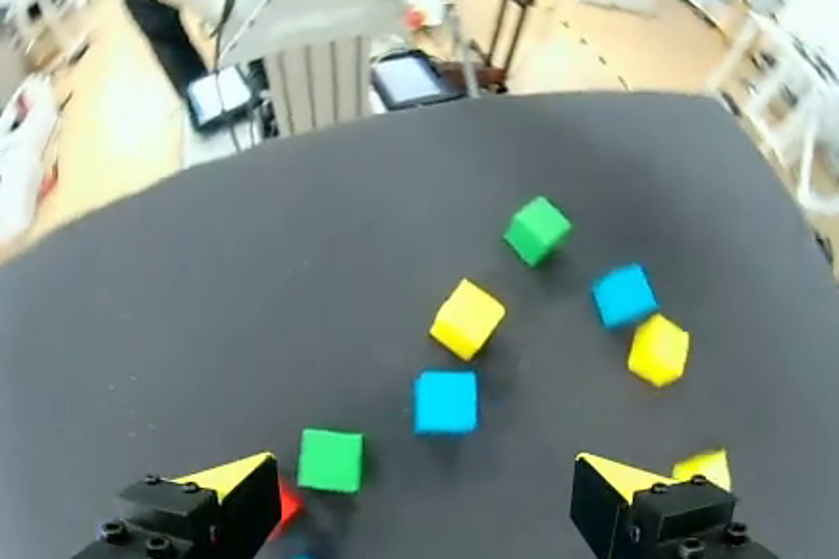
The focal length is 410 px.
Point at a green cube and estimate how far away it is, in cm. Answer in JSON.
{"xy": [537, 226], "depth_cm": 26.3}
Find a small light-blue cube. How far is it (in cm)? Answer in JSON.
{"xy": [623, 293], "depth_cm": 25.7}
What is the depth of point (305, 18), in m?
0.403
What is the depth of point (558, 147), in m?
0.337
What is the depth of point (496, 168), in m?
0.315
